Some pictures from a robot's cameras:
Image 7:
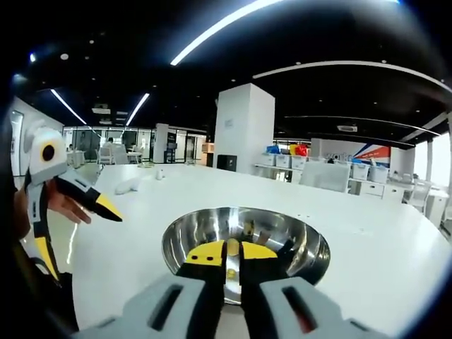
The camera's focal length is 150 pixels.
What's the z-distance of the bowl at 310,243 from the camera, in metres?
0.156
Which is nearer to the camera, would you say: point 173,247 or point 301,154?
point 173,247
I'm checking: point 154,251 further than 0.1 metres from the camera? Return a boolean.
True
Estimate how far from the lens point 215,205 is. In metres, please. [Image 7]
0.512
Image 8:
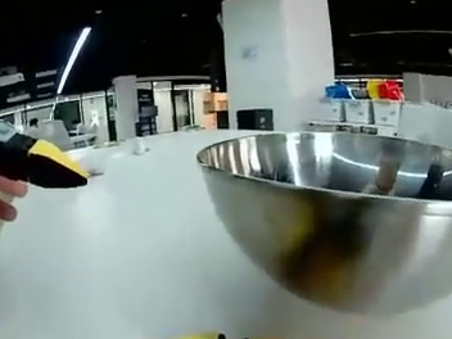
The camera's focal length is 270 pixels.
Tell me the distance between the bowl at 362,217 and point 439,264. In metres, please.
0.035
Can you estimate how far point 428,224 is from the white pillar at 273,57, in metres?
3.127
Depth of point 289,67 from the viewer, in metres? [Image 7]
2.183
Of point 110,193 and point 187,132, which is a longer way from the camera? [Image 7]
point 187,132
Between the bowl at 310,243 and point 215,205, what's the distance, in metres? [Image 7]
0.391
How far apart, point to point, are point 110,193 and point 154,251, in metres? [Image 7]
0.442
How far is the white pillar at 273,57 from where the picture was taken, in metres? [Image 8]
2.864
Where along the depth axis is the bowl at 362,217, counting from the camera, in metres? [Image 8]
0.066
